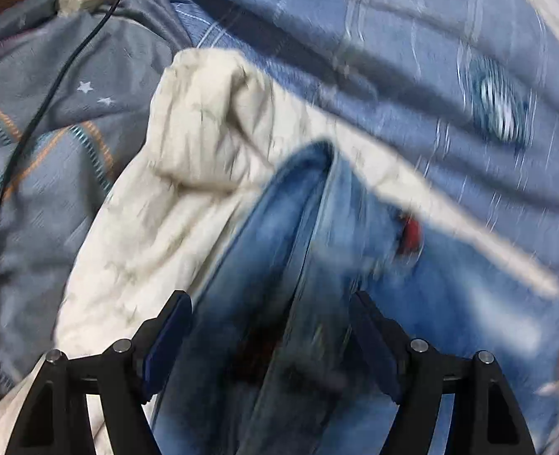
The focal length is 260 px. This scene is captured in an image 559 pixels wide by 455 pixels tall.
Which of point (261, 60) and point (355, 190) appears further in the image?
point (261, 60)

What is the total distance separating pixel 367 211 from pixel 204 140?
0.437ft

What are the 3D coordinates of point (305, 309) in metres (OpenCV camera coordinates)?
(0.015, 0.048, 0.144)

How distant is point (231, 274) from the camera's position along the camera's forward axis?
0.454 ft

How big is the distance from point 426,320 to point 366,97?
0.24 m

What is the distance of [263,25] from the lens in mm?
208

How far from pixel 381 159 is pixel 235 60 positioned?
0.20 m

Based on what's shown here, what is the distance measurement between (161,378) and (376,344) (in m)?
0.07

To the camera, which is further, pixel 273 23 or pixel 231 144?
pixel 273 23

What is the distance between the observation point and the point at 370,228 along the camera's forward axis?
0.615 feet

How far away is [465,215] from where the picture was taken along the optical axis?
29.3cm

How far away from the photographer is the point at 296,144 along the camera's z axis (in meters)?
0.23

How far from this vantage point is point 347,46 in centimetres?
20.5

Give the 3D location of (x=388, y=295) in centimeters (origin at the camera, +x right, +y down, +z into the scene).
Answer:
(7.3, 4.5, 15.7)

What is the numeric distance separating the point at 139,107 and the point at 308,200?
0.15m

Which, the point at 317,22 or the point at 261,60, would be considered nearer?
the point at 317,22

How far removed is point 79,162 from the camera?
0.12 meters

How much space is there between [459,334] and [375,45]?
276mm

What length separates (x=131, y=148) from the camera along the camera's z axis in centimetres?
14.8

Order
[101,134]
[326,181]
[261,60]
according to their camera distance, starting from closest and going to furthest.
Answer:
1. [101,134]
2. [326,181]
3. [261,60]

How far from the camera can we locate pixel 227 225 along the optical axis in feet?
0.61

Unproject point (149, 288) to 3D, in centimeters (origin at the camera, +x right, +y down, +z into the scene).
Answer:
(-7.9, 3.7, 13.9)

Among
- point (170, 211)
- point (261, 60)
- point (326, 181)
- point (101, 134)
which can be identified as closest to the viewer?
point (101, 134)
